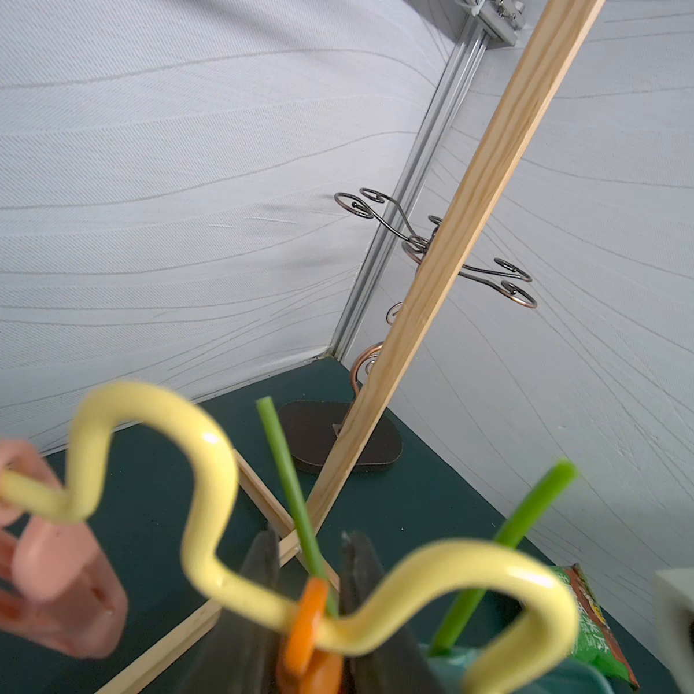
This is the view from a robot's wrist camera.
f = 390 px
**Question:** What's the fingertip-to-target distance if the target is the orange clip at pixel column 309, row 671 (cm)? Number only.
**Answer:** 3.1

